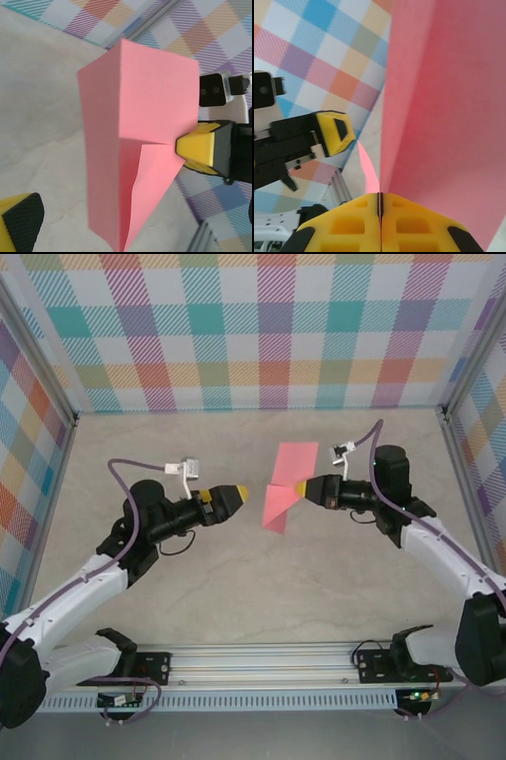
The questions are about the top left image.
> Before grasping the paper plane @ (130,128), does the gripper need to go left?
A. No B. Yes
B
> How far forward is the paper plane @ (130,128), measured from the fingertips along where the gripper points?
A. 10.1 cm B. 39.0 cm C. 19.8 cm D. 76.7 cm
A
